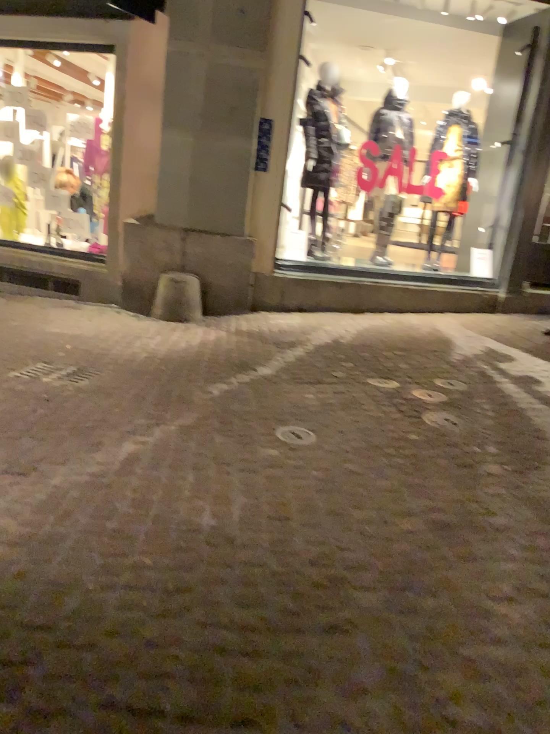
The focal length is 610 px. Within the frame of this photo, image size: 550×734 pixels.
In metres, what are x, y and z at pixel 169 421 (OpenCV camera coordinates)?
(-0.54, 0.32, 3.16)

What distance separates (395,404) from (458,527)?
140cm

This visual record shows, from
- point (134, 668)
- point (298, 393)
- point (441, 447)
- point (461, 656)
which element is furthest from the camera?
point (298, 393)

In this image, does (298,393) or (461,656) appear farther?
(298,393)

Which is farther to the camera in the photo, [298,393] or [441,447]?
[298,393]

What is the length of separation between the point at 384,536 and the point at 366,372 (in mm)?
2126

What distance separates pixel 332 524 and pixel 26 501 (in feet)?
3.72

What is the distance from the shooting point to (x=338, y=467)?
2734 mm

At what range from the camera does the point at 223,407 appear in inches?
134

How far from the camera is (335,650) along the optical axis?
1585 millimetres

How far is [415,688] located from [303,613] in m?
0.36

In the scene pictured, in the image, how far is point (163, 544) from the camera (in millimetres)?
2023

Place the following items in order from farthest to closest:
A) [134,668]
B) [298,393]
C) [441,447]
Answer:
[298,393]
[441,447]
[134,668]

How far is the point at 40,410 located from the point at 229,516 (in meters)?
1.45

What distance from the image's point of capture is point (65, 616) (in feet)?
5.38

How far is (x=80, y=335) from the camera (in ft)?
15.6

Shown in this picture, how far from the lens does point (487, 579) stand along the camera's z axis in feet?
6.43

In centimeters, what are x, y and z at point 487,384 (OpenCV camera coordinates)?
(145, 17, 413)

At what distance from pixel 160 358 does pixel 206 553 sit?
96.7 inches

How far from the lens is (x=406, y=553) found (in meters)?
2.08

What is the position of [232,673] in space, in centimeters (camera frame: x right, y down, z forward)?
(-10, 76, 148)

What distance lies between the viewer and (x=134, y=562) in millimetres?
1910

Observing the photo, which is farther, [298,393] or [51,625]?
[298,393]
